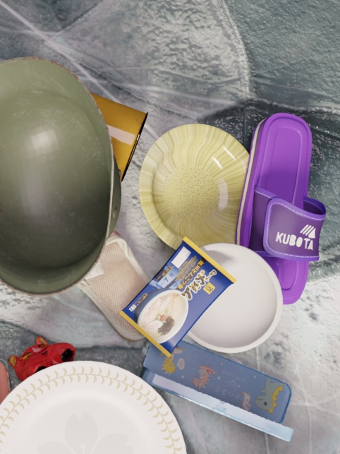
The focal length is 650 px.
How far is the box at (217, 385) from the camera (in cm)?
85.4
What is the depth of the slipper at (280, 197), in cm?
87.9
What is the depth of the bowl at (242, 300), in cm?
87.0
